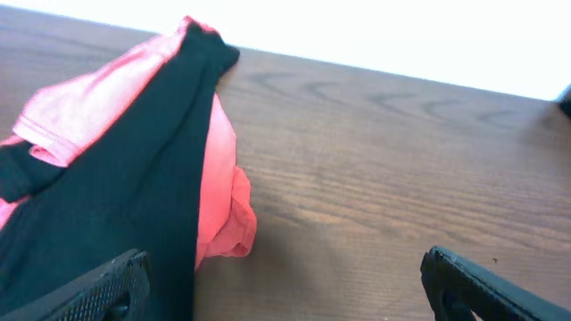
From where the picture was taken, the spot at <291, 18> is about 477 millimetres away.
The scene depth at the spot at <283, 119> is 401 millimetres.
Along the camera's viewing axis, the spot at <135, 305> is 87 millimetres out.
